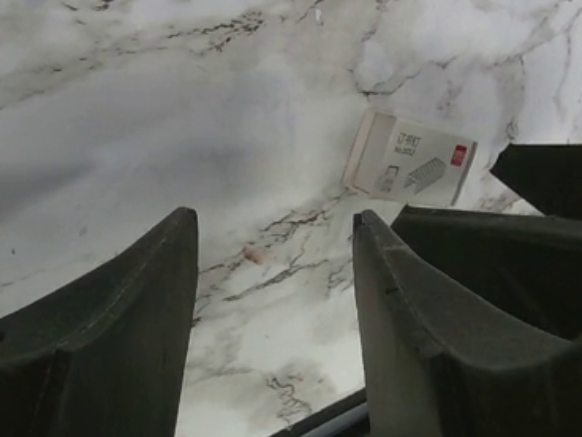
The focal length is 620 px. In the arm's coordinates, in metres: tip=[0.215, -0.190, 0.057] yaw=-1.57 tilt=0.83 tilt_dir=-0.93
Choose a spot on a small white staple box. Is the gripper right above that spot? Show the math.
Small white staple box: pixel (404, 160)
Spot straight below the gripper: (177, 161)
Offset right in the picture: about 0.084 m
Offset up in the picture: about -0.020 m
Picture right, in the arm's axes = (cos(yaw), sin(yaw)) = (cos(-1.57), sin(-1.57)) = (0.001, -1.000)
Picture up, in the arm's axes = (-sin(yaw), cos(yaw)) = (1.000, 0.001)
Move = offset right * picture right + offset up * picture up = 0.084 * (0.001, -1.000) + (-0.020) * (1.000, 0.001) = (-0.020, -0.084) m
New position = tip + move = (0.215, -0.190) + (-0.020, -0.084) = (0.195, -0.274) m
Distance to move = sqrt((-0.020)^2 + (-0.084)^2) = 0.086 m
Lined up (within 0.02 m)? 0.086 >= 0.02, so no
